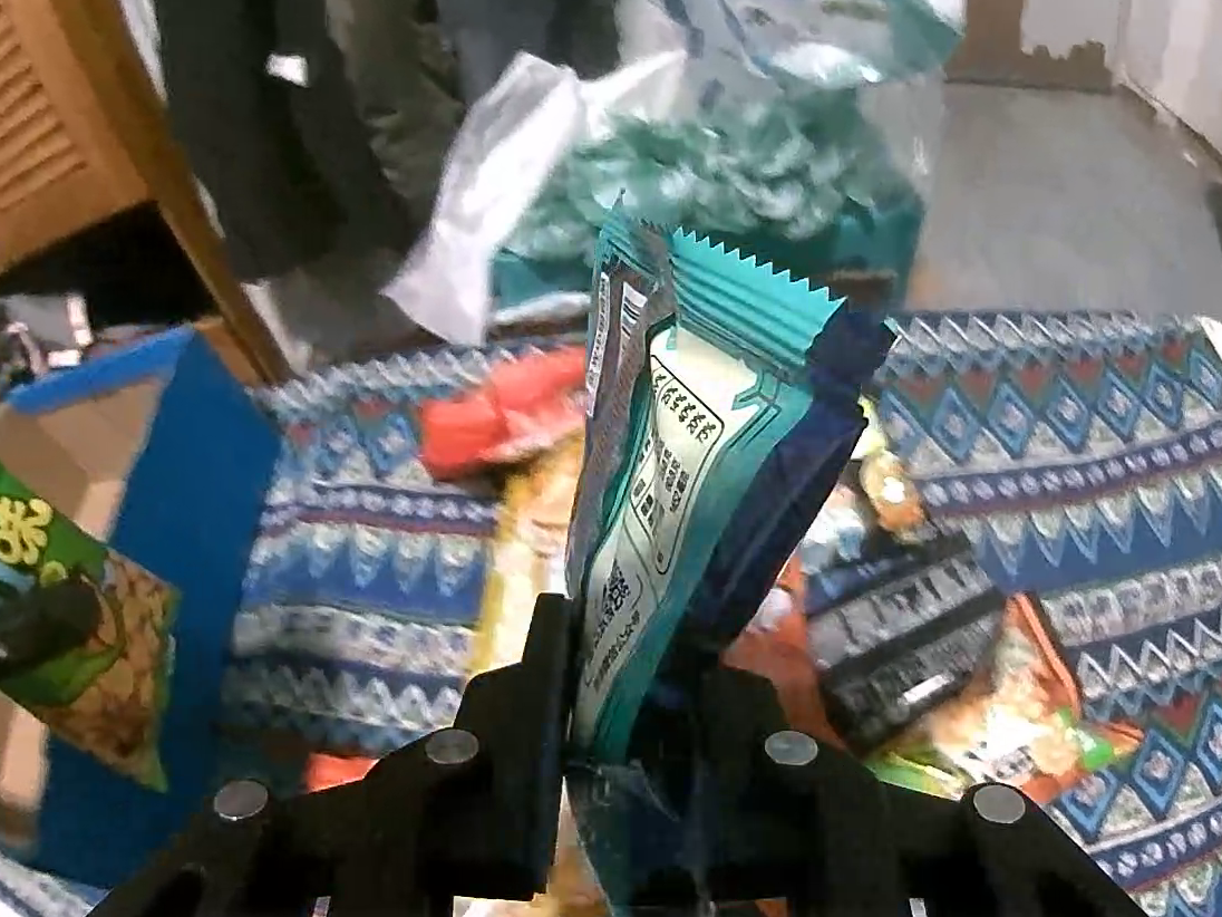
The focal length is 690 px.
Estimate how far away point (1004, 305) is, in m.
0.894
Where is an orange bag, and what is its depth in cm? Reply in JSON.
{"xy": [1039, 729], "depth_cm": 18.6}
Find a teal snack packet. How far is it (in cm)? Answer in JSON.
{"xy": [705, 483], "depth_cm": 7.4}
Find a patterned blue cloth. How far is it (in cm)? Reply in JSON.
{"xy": [1151, 505], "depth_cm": 28.4}
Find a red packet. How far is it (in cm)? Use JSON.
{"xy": [504, 416], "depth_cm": 31.2}
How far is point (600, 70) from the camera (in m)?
0.628
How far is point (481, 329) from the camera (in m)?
0.519
